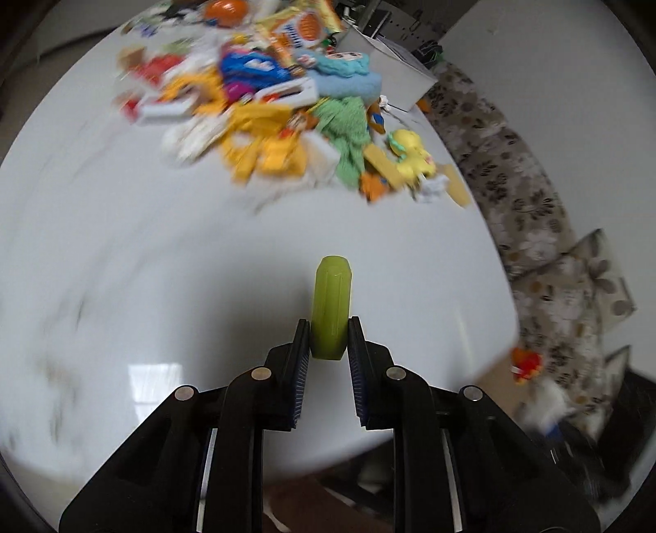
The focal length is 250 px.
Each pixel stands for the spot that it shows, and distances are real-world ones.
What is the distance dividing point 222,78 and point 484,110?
1600 millimetres

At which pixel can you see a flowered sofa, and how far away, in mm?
(533, 213), 982 mm

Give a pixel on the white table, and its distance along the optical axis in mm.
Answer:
(123, 246), 147 mm

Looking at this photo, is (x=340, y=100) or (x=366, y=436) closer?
(x=366, y=436)

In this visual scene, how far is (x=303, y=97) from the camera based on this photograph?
224 mm

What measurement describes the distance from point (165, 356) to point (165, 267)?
0.214ft

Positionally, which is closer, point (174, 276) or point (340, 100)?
point (174, 276)

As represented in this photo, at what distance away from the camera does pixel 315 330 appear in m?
0.121

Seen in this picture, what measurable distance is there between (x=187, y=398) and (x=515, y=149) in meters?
1.600

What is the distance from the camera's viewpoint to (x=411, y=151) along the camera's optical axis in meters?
0.316

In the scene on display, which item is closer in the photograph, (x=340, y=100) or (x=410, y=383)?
(x=410, y=383)

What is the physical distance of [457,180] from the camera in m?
0.387

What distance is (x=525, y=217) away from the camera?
1024mm

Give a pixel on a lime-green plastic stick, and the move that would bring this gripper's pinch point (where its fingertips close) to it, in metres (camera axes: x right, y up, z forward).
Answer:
[330, 306], offset (0.000, 0.016, -0.010)

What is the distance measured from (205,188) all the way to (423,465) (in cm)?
23.4

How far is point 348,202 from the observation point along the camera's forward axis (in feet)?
0.872

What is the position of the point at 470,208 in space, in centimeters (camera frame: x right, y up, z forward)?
(26.1, 10.7, 41.1)

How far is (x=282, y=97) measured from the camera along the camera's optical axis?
23.1 centimetres

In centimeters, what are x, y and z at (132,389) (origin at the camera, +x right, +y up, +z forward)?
(-13.5, -8.4, 11.6)

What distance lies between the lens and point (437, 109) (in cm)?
140.4
